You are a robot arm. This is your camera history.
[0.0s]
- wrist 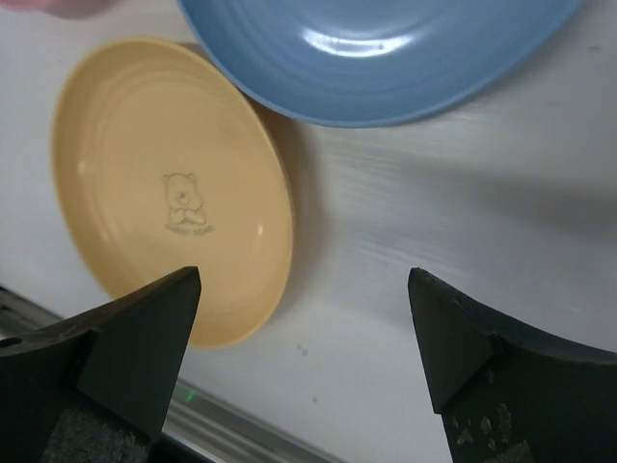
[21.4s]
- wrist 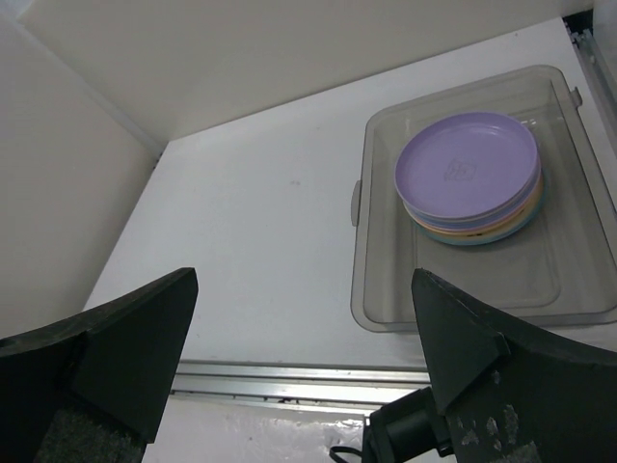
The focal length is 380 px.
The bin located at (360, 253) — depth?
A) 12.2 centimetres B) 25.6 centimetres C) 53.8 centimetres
C) 53.8 centimetres
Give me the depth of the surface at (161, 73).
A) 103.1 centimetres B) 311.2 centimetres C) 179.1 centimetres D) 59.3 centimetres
A) 103.1 centimetres
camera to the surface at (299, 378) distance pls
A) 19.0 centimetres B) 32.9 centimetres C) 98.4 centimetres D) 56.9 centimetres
D) 56.9 centimetres
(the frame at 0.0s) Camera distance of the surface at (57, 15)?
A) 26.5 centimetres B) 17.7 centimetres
A) 26.5 centimetres
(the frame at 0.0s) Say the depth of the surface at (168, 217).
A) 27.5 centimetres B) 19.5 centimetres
A) 27.5 centimetres
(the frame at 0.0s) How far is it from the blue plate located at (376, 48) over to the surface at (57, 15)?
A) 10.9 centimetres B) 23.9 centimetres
B) 23.9 centimetres
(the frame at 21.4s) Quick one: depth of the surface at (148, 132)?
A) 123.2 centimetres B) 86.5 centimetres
A) 123.2 centimetres
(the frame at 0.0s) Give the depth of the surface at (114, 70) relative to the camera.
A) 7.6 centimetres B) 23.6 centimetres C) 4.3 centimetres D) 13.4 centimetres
B) 23.6 centimetres
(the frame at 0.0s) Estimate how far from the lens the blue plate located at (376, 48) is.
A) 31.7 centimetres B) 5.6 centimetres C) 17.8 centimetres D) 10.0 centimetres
C) 17.8 centimetres
